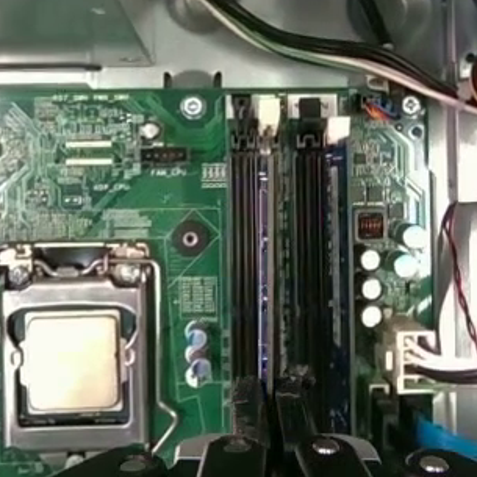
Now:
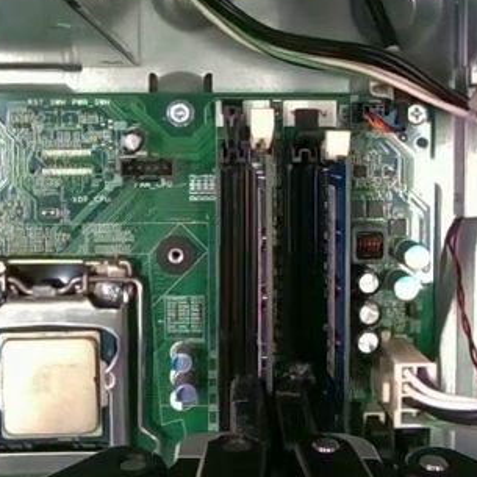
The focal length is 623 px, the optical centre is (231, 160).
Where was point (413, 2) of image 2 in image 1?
[404, 5]
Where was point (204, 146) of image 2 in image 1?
[215, 137]
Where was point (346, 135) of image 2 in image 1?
[346, 121]
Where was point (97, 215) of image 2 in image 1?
[117, 201]
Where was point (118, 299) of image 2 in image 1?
[136, 279]
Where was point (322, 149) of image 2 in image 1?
[325, 136]
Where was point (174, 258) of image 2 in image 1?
[188, 242]
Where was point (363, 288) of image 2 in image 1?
[365, 265]
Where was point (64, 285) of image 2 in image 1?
[86, 267]
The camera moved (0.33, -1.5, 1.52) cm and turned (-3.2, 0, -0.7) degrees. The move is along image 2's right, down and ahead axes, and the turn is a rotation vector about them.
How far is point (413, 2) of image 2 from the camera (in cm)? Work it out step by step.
Match in image 1: (404, 5)
Lens distortion: small
Without the rotation = (404, 5) rotated by (3.2, 0, 0.7) degrees = (409, -30)
Disparity in y = -30 - 2 = -32 px
Pixels from centre = -30 - 160 = -190 px
Depth = (focal length · move down - pixels from centre · move ahead) / disparity = (623 · (-1.5) - (-190) · 1.52) / (-32) = (-934.5 - (-288.8)) / (-32) = -645.7 / (-32) = 20.2 cm
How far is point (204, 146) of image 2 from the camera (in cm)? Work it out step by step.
Match in image 1: (215, 137)
Lens distortion: small
Without the rotation = (215, 137) rotated by (3.2, 0, 0.7) degrees = (215, 102)
Disparity in y = 102 - 146 = -44 px
Pixels from centre = 102 - 160 = -58 px
Depth = (focal length · move down - pixels from centre · move ahead) / disparity = (623 · (-1.5) - (-58) · 1.52) / (-44) = (-934.5 - (-88.16)) / (-44) = -846.34 / (-44) = 19.2 cm
